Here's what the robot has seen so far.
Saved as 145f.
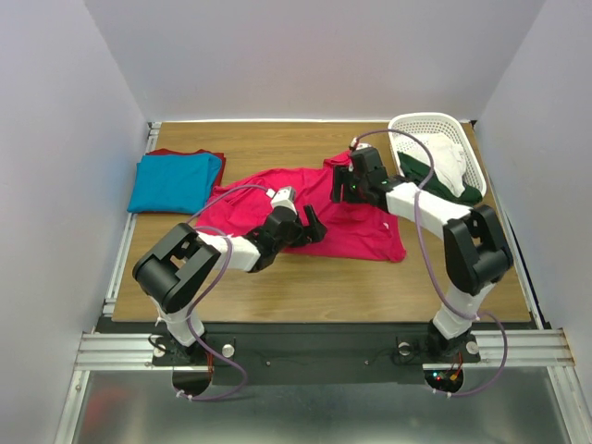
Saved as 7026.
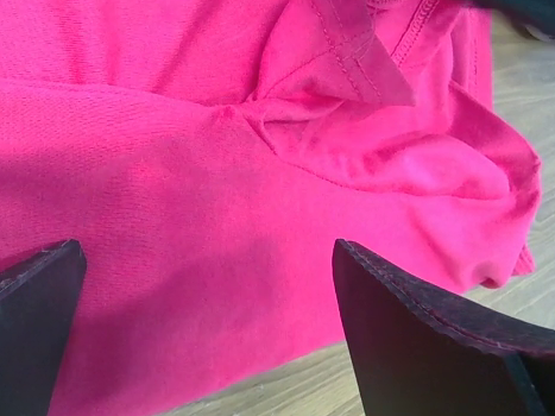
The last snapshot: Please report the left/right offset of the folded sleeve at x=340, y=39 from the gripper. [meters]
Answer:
About 0.052 metres to the right, I think.
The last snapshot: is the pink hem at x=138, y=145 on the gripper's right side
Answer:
nope
